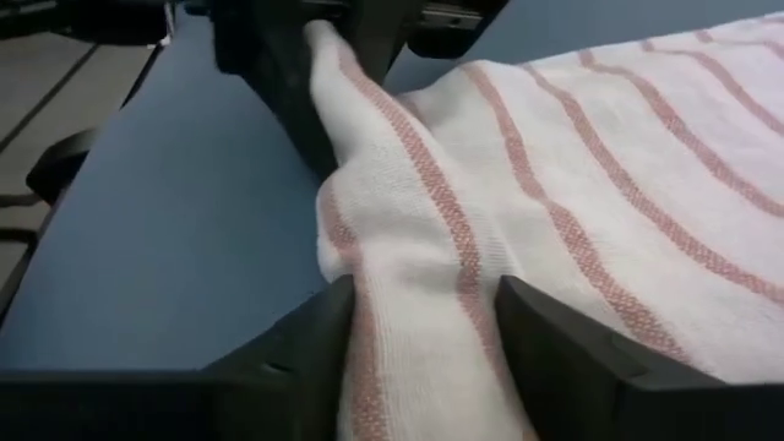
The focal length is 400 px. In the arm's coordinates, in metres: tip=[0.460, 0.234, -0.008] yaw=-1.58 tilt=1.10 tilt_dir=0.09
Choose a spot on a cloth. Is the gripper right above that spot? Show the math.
Cloth: pixel (572, 170)
Where the gripper would land: (432, 289)
Offset right in the picture ≈ 0.056 m
Offset up in the picture ≈ 0.059 m
Picture right, in the arm's axes = (cos(yaw), sin(yaw)) = (cos(-1.58), sin(-1.58)) = (-0.009, -1.000)
Picture up, in the arm's axes = (-sin(yaw), cos(yaw)) = (1.000, -0.009)
Move = offset right × picture right + offset up × picture up = 0.056 × (-0.009, -1.000) + 0.059 × (1.000, -0.009) = (0.058, -0.057) m
Goal = tip + move = (0.460, 0.234) + (0.058, -0.057) = (0.518, 0.177) m
Length of the move = √(0.058² + (-0.057)²) = 0.081 m
Lined up (within 0.02 m)? 0.081 ≥ 0.02, so no
